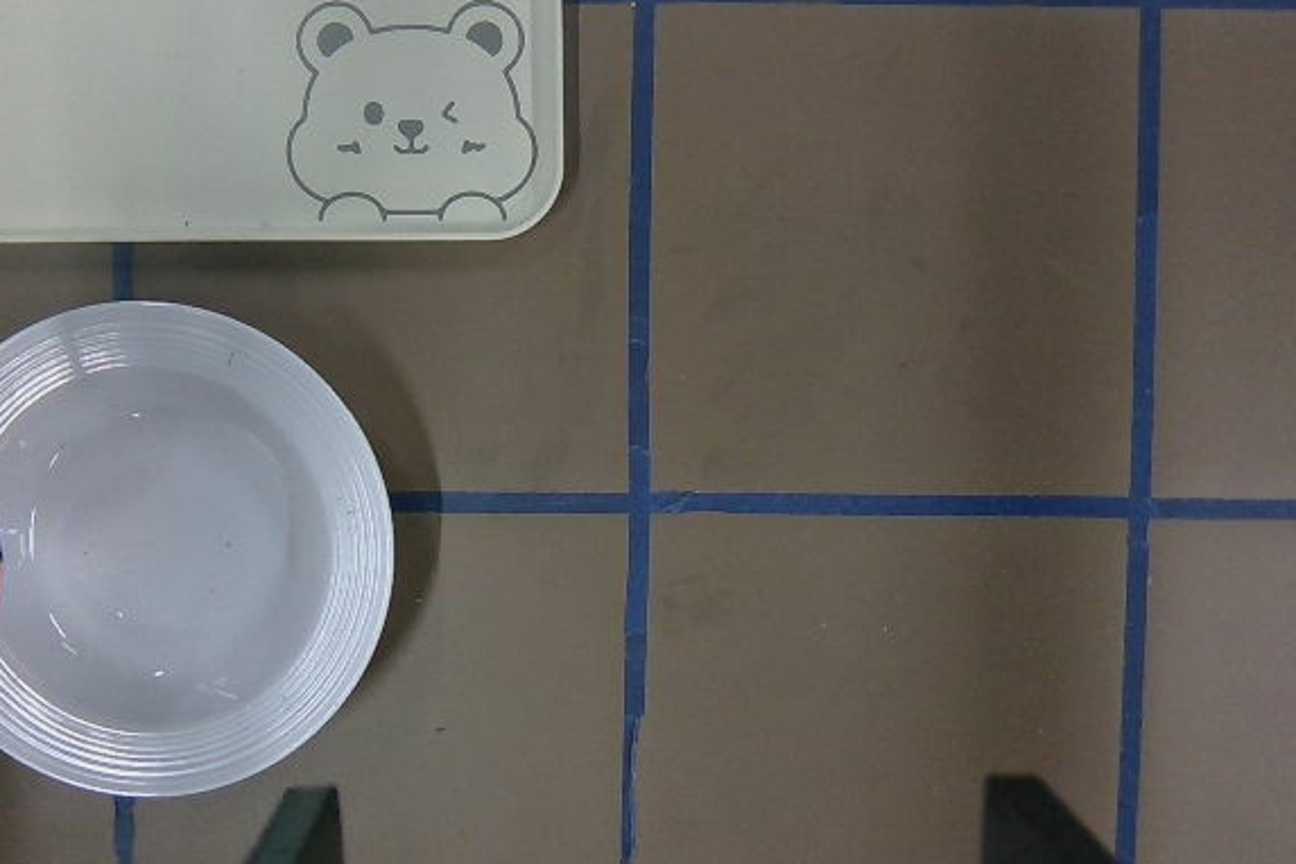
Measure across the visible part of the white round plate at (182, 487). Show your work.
Physical size ~ 22.2 cm
Edge pixels: (134, 304), (178, 792)
Size in pixels = sqrt((178 - 134)**2 + (792 - 304)**2) = 490 px
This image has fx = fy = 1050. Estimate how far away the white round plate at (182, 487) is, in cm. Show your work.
Distance = focal length * physical size / size in pixels = 1050 * 22.2 / 490 = 47.6 cm
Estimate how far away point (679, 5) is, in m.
0.494
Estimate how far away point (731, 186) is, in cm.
49.7
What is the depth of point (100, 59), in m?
0.492
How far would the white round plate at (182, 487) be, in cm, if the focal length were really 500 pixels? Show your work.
Distance = focal length * physical size / size in pixels = 500 * 22.2 / 490 = 22.7 cm
